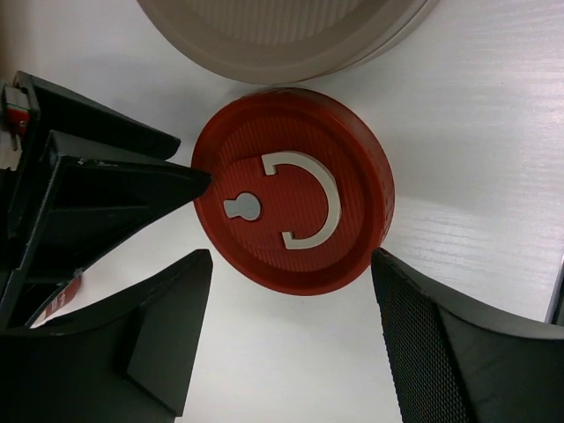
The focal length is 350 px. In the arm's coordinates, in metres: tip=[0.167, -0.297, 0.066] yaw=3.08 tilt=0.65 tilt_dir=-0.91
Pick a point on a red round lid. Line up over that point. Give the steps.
Red round lid: pixel (294, 209)
Going straight down, the gripper lands at: (320, 224)
Gap right in the image: about -0.014 m
Gap up in the image: about 0.005 m
Image right, in the arm's axes = (cos(yaw), sin(yaw)) = (cos(3.08), sin(3.08)) = (-0.998, 0.062)
Image up, in the arm's axes = (-sin(yaw), cos(yaw)) = (-0.062, -0.998)
Move = gap right * image right + gap up * image up = -0.014 * (-0.998, 0.062) + 0.005 * (-0.062, -0.998) = (0.014, -0.006) m
Target = tip + move = (0.167, -0.297) + (0.014, -0.006) = (0.181, -0.303) m
Distance to move = sqrt(0.014^2 + (-0.006)^2) = 0.015 m
Lined up already (within 0.02 m)? 0.015 < 0.02, so yes
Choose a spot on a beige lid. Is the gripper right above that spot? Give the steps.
Beige lid: pixel (261, 41)
Going straight down, the gripper lands at: (320, 224)
Gap right in the image: about -0.006 m
Gap up in the image: about 0.083 m
Image right, in the arm's axes = (cos(yaw), sin(yaw)) = (cos(3.08), sin(3.08)) = (-0.998, 0.062)
Image up, in the arm's axes = (-sin(yaw), cos(yaw)) = (-0.062, -0.998)
Move = gap right * image right + gap up * image up = -0.006 * (-0.998, 0.062) + 0.083 * (-0.062, -0.998) = (0.001, -0.083) m
Target = tip + move = (0.167, -0.297) + (0.001, -0.083) = (0.168, -0.380) m
Distance to move = sqrt(0.001^2 + (-0.083)^2) = 0.083 m
Lined up (within 0.02 m)? 0.083 >= 0.02, so no
